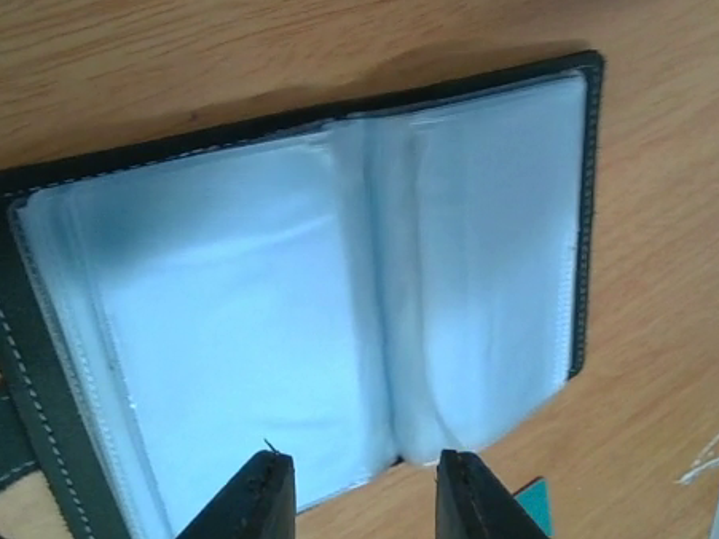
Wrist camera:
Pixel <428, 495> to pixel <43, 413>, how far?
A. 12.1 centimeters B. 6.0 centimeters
A.
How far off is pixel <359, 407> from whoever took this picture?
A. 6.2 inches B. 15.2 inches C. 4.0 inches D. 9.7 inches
A.
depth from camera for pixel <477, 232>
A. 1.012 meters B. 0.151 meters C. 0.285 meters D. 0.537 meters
B.
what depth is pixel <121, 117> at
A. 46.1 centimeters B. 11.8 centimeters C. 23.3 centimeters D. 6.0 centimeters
B.
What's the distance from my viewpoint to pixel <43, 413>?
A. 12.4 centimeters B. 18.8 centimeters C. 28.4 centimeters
A.
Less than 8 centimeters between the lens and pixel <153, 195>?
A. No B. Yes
A.
